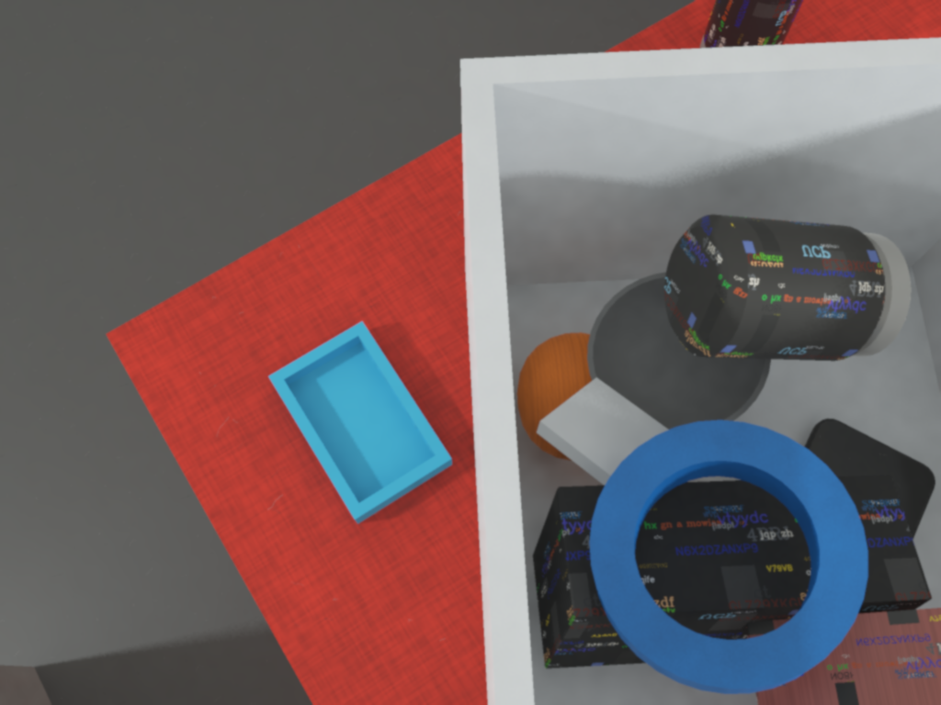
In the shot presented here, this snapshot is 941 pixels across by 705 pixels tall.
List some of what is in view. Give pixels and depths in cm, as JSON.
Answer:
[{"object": "jar", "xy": [785, 290], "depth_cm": 42.4}, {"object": "tile", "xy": [598, 429], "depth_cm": 47.0}]

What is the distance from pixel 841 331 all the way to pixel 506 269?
8.39 inches

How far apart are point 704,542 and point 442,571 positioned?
17.1cm

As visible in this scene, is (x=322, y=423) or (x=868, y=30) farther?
(x=868, y=30)

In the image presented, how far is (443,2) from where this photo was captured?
1.497 meters

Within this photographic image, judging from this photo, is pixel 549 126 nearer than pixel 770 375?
Yes

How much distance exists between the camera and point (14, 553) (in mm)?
1216

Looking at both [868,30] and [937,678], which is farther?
[868,30]

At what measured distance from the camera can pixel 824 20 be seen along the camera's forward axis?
682 millimetres

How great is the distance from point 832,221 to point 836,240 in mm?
113

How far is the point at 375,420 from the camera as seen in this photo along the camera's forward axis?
58.2 centimetres

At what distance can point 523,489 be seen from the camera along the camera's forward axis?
0.568 meters

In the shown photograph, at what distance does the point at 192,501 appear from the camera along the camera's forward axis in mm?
1237

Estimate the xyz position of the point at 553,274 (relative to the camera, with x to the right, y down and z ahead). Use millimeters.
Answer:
(52, -49, 600)

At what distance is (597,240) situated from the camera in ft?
1.823

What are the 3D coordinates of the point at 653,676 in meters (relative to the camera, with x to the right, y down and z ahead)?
(0.102, 0.181, 0.532)

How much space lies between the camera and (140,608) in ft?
3.913

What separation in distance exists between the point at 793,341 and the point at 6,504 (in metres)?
1.113
